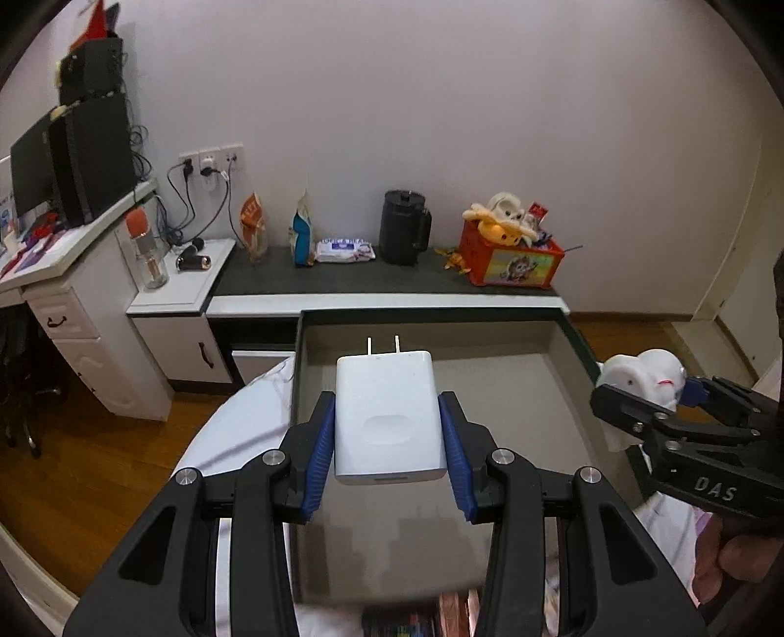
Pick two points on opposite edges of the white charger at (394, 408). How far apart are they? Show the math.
True span ≈ 3.8 cm
Edge pixels: (335, 413), (438, 406)
Span in pixels = sqrt((438 - 335)^2 + (413 - 406)^2) = 103 px
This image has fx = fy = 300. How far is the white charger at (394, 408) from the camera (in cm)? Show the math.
Depth = focal length * true span / span in pixels = 300 * 3.8 / 103 = 11.1 cm
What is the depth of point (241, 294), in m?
0.82
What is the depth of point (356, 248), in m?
1.00
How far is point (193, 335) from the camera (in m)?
0.78
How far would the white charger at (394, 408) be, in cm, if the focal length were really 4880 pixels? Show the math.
Depth = focal length * true span / span in pixels = 4880 * 3.8 / 103 = 180.0 cm
